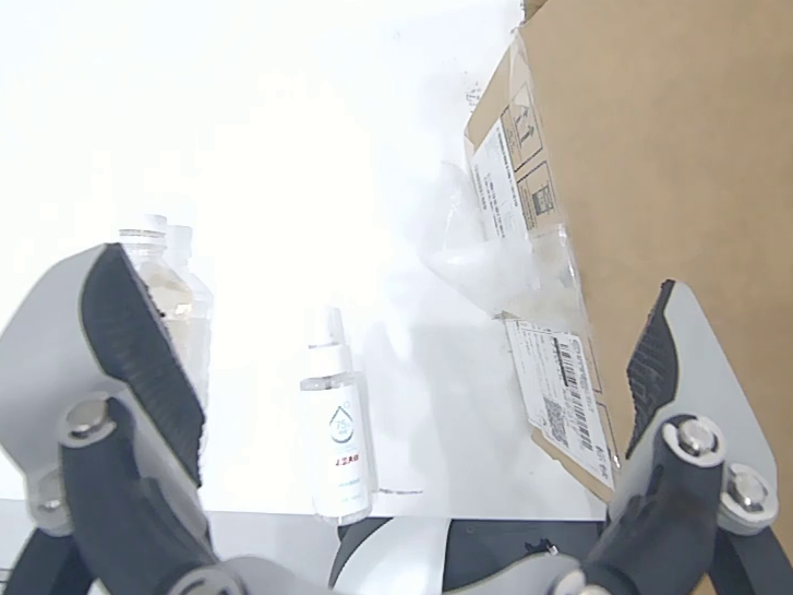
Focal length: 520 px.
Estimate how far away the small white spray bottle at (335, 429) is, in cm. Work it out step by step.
Real span ~ 14.0 cm
Edge pixels: (317, 309), (349, 523)
Span in pixels = sqrt((349 - 317)**2 + (523 - 309)**2) = 216 px
Distance = focal length * real span / span in pixels = 520 * 14.0 / 216 = 33.7 cm
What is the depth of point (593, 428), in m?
0.27
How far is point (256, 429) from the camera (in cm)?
37.0
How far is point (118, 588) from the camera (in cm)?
6.5
